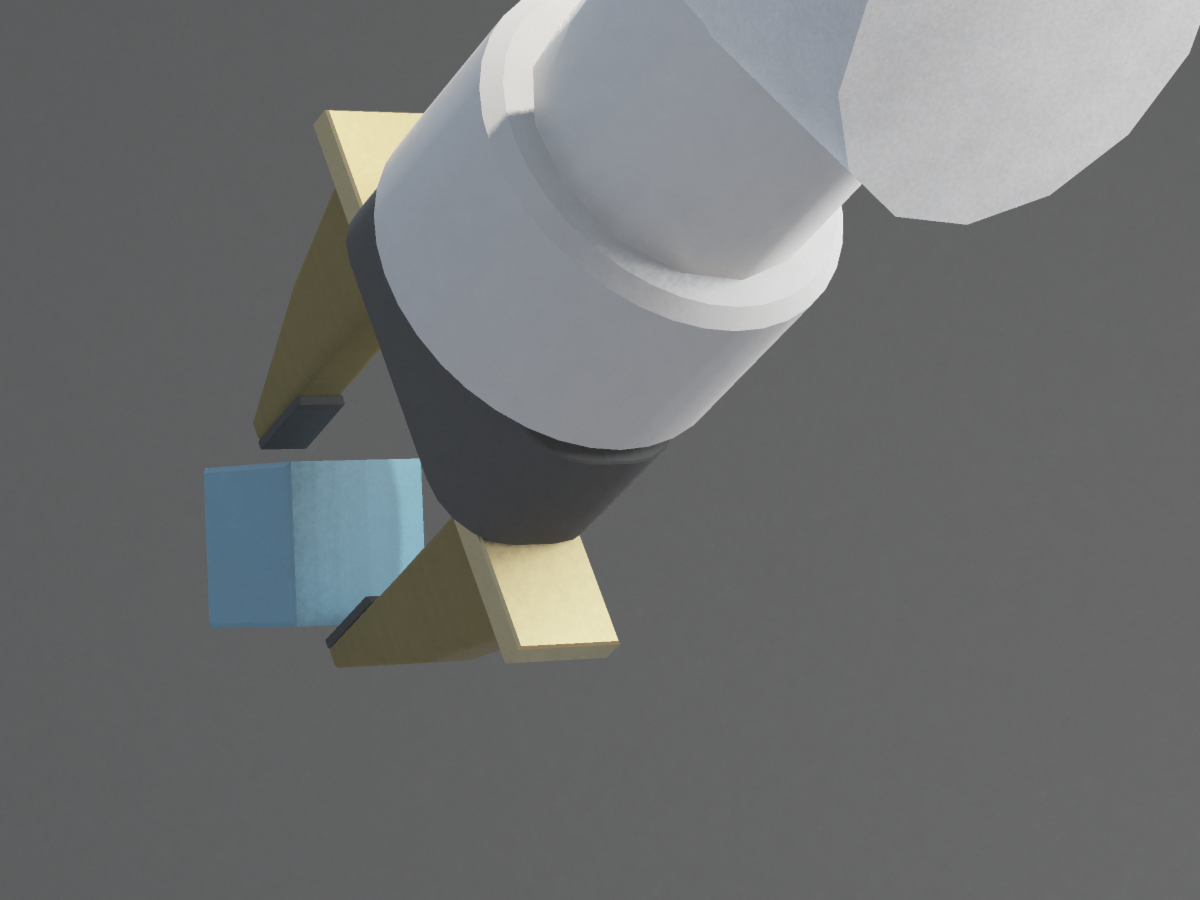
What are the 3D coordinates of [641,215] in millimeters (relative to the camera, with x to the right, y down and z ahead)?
(7, -40, 738)

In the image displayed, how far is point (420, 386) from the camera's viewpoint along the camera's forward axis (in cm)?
79.5

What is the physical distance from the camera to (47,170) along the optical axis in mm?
1267

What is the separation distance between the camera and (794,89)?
0.690 meters

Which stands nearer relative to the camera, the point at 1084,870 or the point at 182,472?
the point at 1084,870

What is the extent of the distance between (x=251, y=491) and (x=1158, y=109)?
1.740ft

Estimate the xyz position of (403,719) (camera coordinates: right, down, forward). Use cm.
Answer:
(-5.0, 6.8, 110.5)

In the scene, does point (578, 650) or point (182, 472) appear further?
point (182, 472)

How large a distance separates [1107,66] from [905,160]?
0.039 m

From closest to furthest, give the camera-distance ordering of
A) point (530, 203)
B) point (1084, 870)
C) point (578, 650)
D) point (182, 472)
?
point (530, 203), point (578, 650), point (1084, 870), point (182, 472)

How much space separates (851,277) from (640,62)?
0.524 metres

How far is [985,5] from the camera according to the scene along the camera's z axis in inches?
26.78

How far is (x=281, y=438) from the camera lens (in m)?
0.864

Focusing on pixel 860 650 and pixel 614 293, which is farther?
pixel 860 650

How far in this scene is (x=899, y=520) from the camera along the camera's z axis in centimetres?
116.9

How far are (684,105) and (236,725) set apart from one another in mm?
414

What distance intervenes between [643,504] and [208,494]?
12.61 inches

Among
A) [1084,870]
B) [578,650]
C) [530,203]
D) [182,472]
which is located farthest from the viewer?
[182,472]

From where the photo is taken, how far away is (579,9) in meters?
0.748

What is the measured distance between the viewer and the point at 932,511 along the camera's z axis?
1.172 meters

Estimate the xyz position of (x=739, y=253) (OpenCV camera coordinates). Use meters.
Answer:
(0.024, -0.034, 0.746)

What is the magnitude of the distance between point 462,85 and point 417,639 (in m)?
0.117

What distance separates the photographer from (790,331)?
122.6 cm
